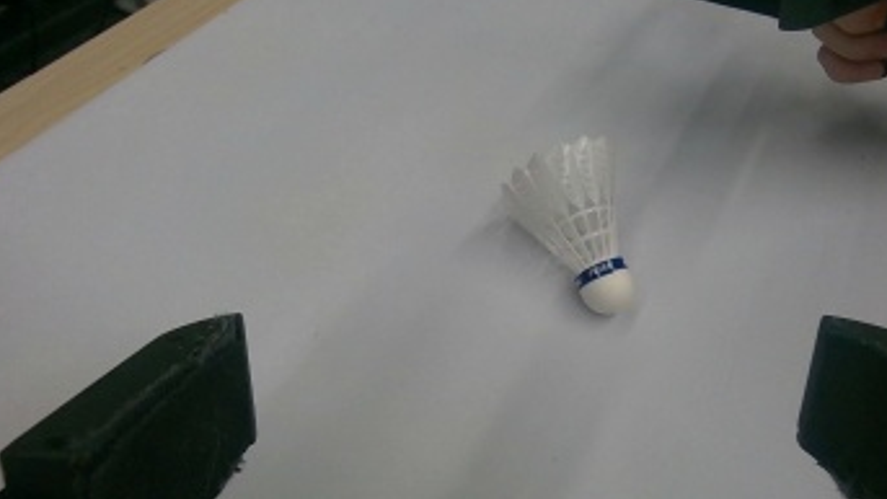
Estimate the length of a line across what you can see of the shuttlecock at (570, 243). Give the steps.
Actual size ≈ 7.5 cm
Edge pixels: (552, 149), (582, 304)
Apparent size = sqrt((582 - 552)^2 + (304 - 149)^2) = 158 px
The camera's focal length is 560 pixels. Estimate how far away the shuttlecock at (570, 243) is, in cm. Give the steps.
Depth = focal length * actual size / apparent size = 560 * 7.5 / 158 = 26.6 cm
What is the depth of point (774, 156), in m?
0.34
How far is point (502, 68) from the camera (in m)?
0.39
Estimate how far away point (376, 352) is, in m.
0.27
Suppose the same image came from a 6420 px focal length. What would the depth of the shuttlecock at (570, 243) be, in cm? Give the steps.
Depth = focal length * actual size / apparent size = 6420 * 7.5 / 158 = 304.7 cm
